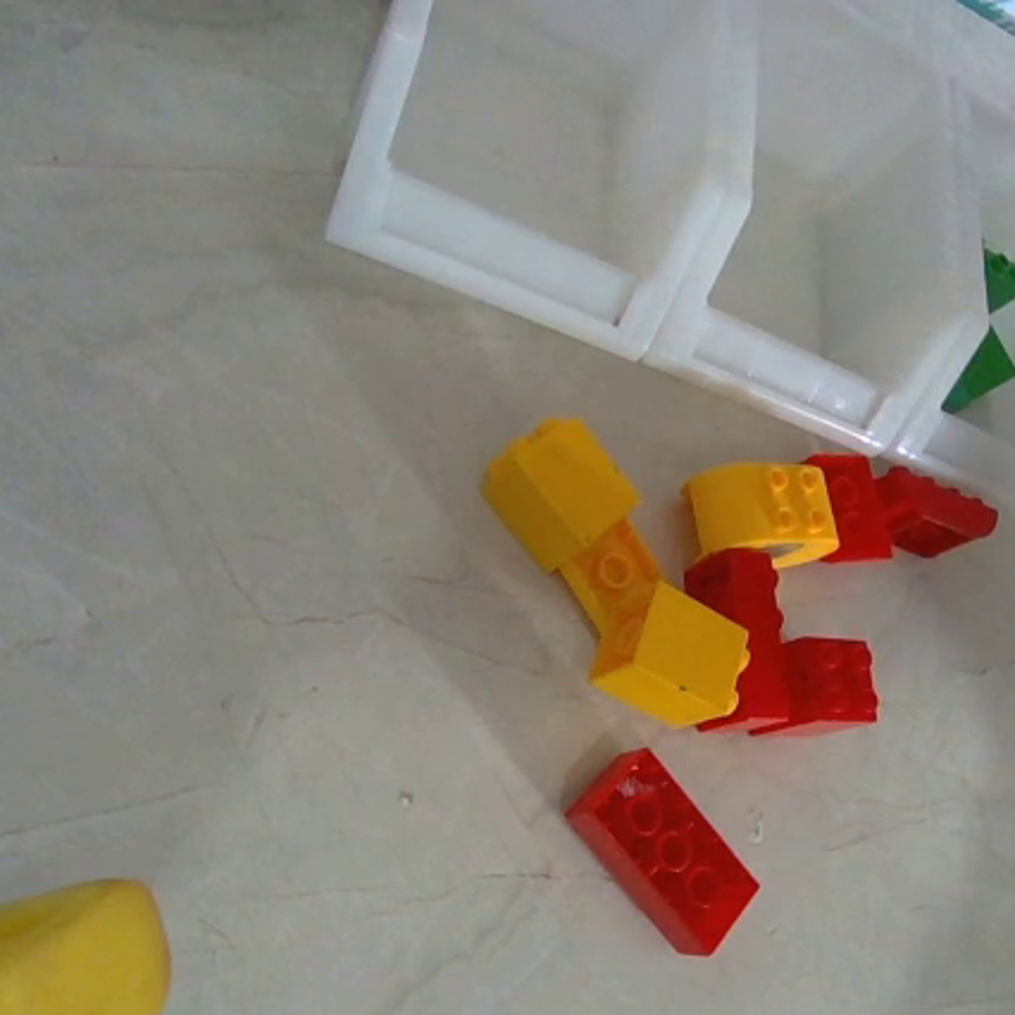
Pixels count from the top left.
Q1. Cropping in from just one edge, from which edge, top or bottom, would the red lego seen at (x=665, y=856) survive longer than the yellow brick seen at (x=749, y=506)?
A1. top

Q2. Looking at a transparency of this image from the side where it reads correctly, is the yellow brick seen at (x=749, y=506) to the left or right?
A2. right

